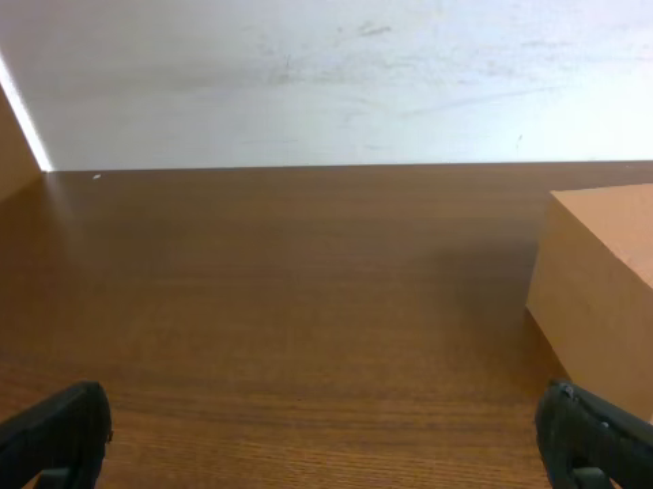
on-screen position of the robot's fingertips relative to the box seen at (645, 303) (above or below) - below
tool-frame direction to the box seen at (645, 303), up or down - down
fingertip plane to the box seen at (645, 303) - 106 millimeters
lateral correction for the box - right
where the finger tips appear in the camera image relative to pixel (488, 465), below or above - above
